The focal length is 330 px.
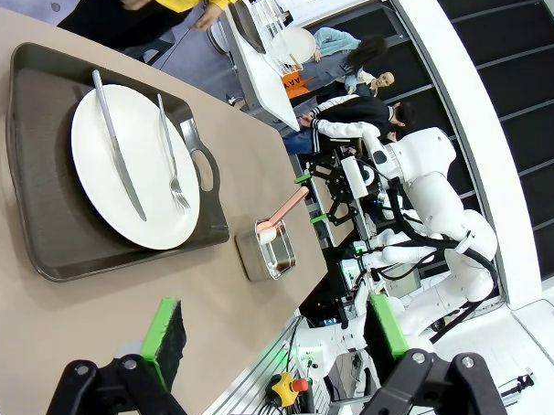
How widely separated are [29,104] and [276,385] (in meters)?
0.853

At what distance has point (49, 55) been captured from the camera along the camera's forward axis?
31.3cm

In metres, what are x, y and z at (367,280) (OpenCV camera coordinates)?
(0.658, 0.528, 2.326)

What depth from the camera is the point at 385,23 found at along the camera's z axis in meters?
4.358

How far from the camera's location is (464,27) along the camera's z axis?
12.423 feet

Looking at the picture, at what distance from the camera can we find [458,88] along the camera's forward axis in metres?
3.887

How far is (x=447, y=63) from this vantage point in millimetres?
3914

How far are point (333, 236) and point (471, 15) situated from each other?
166.54 inches

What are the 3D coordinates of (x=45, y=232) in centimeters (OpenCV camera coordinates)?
(-23.8, 2.5, 28.3)

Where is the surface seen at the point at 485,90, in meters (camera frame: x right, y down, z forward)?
(2.880, -1.611, 3.753)

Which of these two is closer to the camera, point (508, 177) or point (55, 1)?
point (55, 1)

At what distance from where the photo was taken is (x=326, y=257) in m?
2.093

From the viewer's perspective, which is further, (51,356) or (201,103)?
(201,103)

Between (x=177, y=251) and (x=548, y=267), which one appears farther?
(x=548, y=267)

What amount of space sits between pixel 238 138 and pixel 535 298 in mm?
4809

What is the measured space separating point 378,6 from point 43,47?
5345 mm

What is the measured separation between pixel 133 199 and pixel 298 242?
2.260 ft

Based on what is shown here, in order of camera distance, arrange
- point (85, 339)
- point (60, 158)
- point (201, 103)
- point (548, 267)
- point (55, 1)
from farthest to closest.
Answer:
point (548, 267)
point (55, 1)
point (201, 103)
point (60, 158)
point (85, 339)

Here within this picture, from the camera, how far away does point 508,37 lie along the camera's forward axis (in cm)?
355.0

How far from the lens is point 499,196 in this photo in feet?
12.319

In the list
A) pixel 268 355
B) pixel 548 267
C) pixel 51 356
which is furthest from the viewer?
pixel 548 267

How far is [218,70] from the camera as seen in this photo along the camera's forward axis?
11.061ft

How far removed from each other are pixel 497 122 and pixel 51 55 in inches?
190.22
